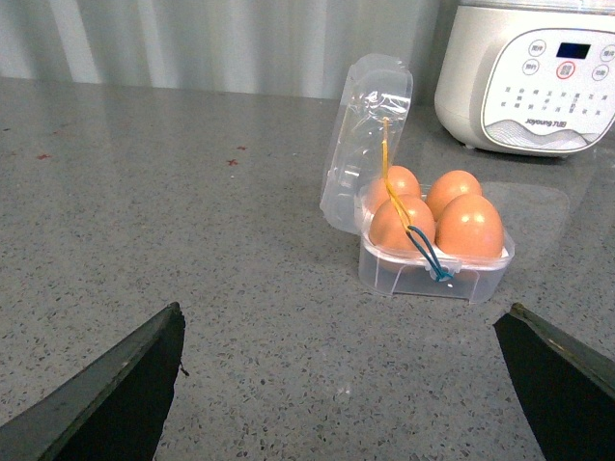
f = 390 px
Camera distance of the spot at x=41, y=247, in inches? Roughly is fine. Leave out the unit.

11

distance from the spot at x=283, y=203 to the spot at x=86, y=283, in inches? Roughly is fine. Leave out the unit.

7

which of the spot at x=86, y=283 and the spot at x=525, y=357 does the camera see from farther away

spot at x=86, y=283

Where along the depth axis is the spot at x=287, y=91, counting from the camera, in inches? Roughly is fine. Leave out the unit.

29

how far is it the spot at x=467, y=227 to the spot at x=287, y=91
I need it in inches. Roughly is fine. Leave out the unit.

23

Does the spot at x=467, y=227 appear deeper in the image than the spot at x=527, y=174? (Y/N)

N.

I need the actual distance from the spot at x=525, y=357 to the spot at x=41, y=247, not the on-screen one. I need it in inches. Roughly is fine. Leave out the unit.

12

